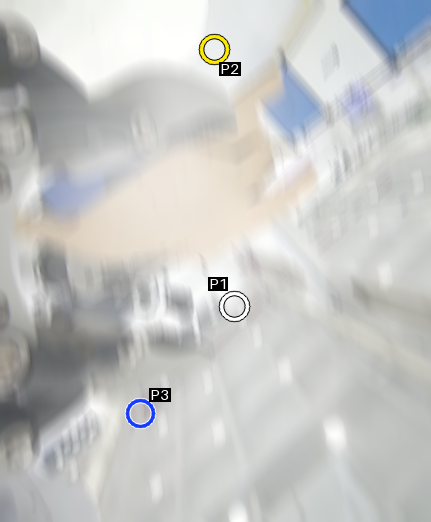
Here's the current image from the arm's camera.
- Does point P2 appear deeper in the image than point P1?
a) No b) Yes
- a
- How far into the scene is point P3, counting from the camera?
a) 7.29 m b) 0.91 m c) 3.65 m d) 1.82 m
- a
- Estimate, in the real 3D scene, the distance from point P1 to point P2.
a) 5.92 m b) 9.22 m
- a
